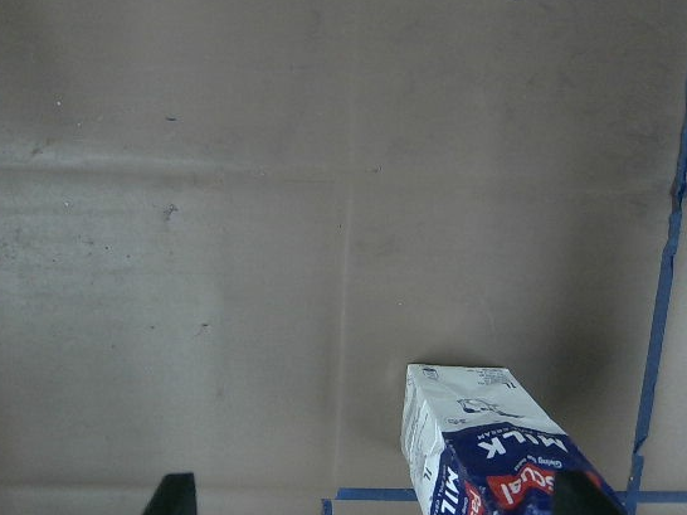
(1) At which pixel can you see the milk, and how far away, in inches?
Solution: (488, 476), 10.8 in
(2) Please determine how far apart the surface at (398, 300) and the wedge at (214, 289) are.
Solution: I don't see any wedge in this image.
